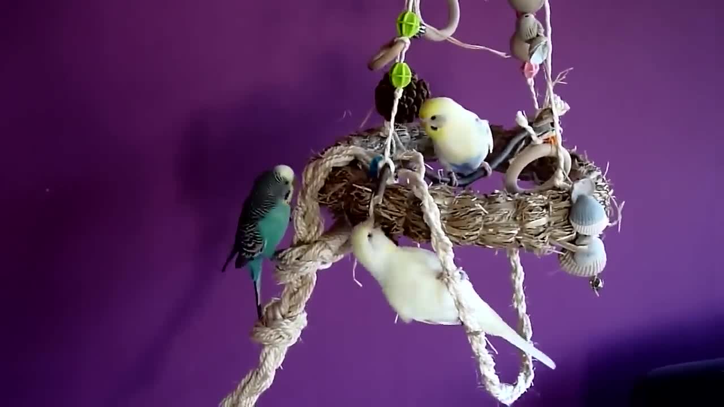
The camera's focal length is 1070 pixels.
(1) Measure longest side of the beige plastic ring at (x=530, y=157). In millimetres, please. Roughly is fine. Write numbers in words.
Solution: Fifty-nine millimetres
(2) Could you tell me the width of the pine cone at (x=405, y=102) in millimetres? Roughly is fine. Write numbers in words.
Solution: Fifty-one millimetres
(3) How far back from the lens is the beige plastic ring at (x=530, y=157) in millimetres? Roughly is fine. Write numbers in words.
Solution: Nine hundred eleven millimetres
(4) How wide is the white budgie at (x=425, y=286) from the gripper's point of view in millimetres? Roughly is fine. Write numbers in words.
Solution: Fifty-seven millimetres
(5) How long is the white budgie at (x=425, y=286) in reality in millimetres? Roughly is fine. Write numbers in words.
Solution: One hundred ninety-seven millimetres
